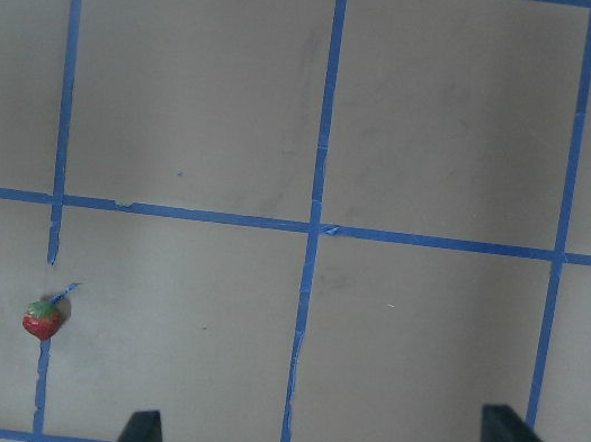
Q1. Need depth of pixel (480, 100) from the camera. (Unit: inches) Number only.
A1. 19.7

Q2. depth of pixel (241, 110)
(Unit: inches) Number only.
A2. 19.4

Q3. Check whether pixel (433, 241) lies at a greater depth than pixel (501, 418). Return a boolean.
A3. True

Q4. Give the depth of pixel (207, 109) relative to the camera. (Unit: inches) Number only.
A4. 19.3

Q5. Next, the distance between pixel (433, 241) and pixel (501, 418). (Unit: inches) Number only.
A5. 15.0

